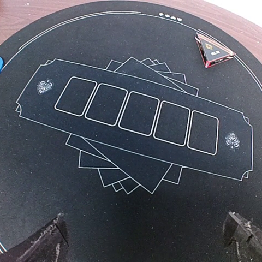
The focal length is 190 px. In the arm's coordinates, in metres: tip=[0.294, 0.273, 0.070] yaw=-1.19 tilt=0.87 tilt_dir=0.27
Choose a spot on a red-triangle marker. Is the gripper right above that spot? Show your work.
Red-triangle marker: at (213, 49)
Going straight down, the gripper lands at: (138, 223)
Offset right in the picture ≈ 0.110 m
Offset up in the picture ≈ 0.220 m
Picture right, in the arm's axes = (cos(yaw), sin(yaw)) = (cos(-1.19), sin(-1.19)) = (0.372, -0.928)
Picture up, in the arm's axes = (-sin(yaw), cos(yaw)) = (0.928, 0.372)
Move = offset right · picture right + offset up · picture up = 0.110 · (0.372, -0.928) + 0.220 · (0.928, 0.372) = (0.245, -0.020) m
Goal = tip + move = (0.294, 0.273) + (0.245, -0.020) = (0.539, 0.253) m
Length of the move = √(0.245² + (-0.020)²) = 0.246 m
Lined up (within 0.02 m)? 0.246 ≥ 0.02, so no
